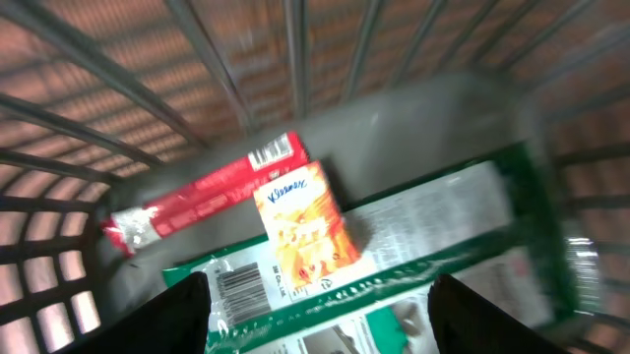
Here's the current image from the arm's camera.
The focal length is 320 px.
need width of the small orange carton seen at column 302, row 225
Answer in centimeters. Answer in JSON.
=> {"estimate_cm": 4.9}
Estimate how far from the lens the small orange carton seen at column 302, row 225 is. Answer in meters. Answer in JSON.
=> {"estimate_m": 0.205}
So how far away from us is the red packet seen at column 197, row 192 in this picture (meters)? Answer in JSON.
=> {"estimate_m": 0.233}
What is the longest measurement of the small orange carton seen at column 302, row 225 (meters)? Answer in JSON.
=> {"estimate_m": 0.071}
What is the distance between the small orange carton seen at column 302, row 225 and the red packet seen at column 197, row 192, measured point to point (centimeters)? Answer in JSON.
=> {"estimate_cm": 8.6}
